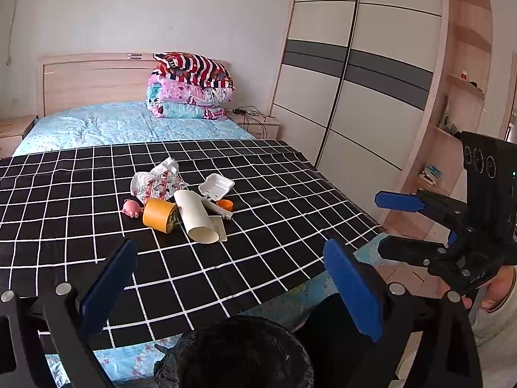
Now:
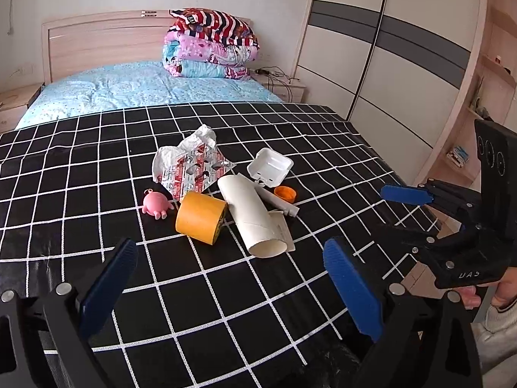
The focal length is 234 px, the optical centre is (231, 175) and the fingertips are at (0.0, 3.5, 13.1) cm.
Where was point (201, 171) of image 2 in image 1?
[164, 188]
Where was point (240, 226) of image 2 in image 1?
[184, 220]
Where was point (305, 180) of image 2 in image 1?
[246, 197]
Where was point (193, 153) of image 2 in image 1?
[159, 177]
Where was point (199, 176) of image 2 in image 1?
[162, 192]
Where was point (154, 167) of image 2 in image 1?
[131, 186]
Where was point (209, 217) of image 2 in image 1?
[163, 213]
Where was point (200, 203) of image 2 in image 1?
[158, 205]
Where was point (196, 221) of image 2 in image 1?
[155, 215]
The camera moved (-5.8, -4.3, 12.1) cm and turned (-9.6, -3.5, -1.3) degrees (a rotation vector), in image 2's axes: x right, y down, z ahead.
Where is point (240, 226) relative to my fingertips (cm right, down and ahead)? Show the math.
Match in image 1: (184, 220)
Lens distortion: small
With the camera's turn undone = (184, 220) rotated by (9.6, 3.5, 1.3) degrees = (199, 179)
Parallax in y = 179 - 226 = -47 px
Pixels from centre = 179 - 175 = 4 px
Depth = (focal length × move down - pixels from centre × move ahead) / parallax = (234 × (-4.3) - 4 × 12.1) / (-47) = (-1006.2 - 48.4) / (-47) = -1054.6 / (-47) = 22.4 cm
Right of the camera = (x - centre x) × depth / focal length = (240 - 231) × 22.4 / 234 = 0.9 cm
Down from the camera = (y - centre y) × depth / focal length = (226 - 175) × 22.4 / 234 = 4.9 cm
From the fingertips = (right, down, depth) - fingertips = (0.9, 4.9, 22.4) - (0.0, 3.5, 13.1) = (0.9, 1.4, 9.3) cm
If I closed now, would that point be between the fingertips? no
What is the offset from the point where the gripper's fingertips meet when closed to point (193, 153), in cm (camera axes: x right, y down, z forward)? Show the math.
Match in image 1: (159, 177)
Lens distortion: too large to triangulate
Depth ≈ 31.9 cm
Right of the camera = (x - centre x) × depth / focal length = (193 - 231) × 31.9 / 234 = -5.2 cm
Down from the camera = (y - centre y) × depth / focal length = (153 - 175) × 31.9 / 234 = -3.0 cm
From the fingertips = (right, down, depth) - fingertips = (-5.2, -3.0, 31.9) - (0.0, 3.5, 13.1) = (-5.2, -6.5, 18.8) cm
If I closed now, would that point be between the fingertips? no
